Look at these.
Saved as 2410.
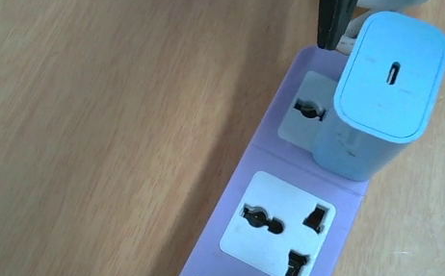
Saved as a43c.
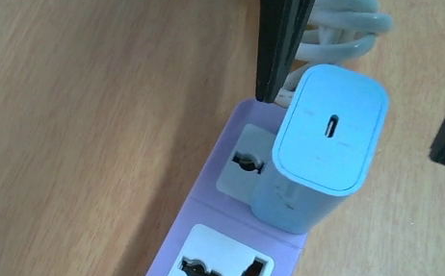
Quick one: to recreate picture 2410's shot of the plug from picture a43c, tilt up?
no

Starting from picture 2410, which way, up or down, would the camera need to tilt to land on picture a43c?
up

